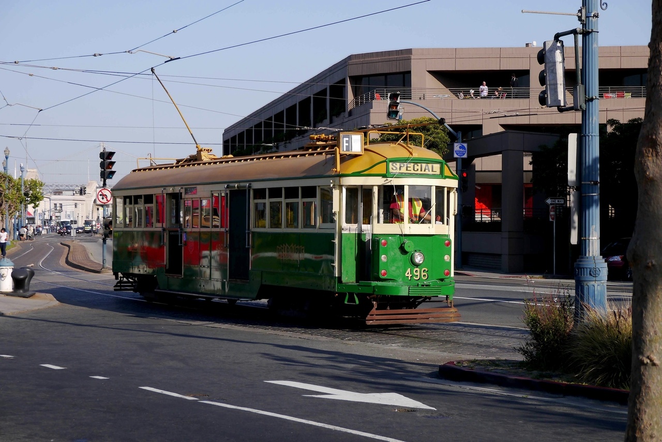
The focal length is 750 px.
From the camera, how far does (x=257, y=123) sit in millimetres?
73875

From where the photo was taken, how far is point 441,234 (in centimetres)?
1471

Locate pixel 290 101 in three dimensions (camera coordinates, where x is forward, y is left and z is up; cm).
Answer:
(6347, 342, 1010)

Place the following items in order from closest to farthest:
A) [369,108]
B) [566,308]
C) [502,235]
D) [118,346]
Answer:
[566,308] → [118,346] → [502,235] → [369,108]

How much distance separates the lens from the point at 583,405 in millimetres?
8250

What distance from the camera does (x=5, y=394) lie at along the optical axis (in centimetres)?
845

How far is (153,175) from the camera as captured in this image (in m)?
20.0

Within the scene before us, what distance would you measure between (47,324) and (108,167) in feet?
48.9

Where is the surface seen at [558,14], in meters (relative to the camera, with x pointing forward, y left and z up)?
(12.61, -3.80, 3.45)

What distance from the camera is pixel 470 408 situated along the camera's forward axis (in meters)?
7.98

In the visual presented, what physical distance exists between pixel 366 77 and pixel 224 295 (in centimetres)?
3674

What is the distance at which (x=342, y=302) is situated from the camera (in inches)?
591

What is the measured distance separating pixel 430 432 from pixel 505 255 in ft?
98.2

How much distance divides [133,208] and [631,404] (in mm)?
17840

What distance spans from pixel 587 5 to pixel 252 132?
225 feet

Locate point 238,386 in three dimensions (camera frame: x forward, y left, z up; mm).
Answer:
(9055, 1115, -1987)

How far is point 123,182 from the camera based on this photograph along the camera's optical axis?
832 inches

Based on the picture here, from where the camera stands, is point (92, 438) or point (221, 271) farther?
point (221, 271)

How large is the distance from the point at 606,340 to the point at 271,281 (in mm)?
8134

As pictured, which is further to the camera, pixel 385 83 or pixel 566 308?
pixel 385 83

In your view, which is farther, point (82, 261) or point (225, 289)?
point (82, 261)

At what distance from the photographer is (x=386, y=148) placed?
582 inches

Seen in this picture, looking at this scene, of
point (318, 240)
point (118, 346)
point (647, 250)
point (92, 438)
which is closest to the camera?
point (647, 250)
